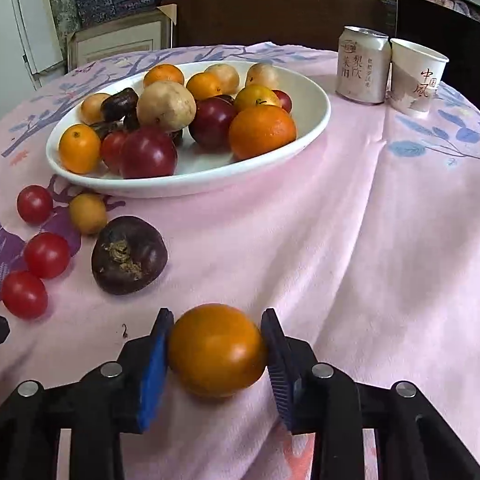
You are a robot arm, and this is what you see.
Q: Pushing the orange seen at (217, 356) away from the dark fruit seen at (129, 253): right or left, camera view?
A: right
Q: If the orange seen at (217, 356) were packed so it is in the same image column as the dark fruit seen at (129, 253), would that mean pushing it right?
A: no
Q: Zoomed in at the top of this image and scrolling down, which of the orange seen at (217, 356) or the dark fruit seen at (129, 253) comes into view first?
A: the dark fruit
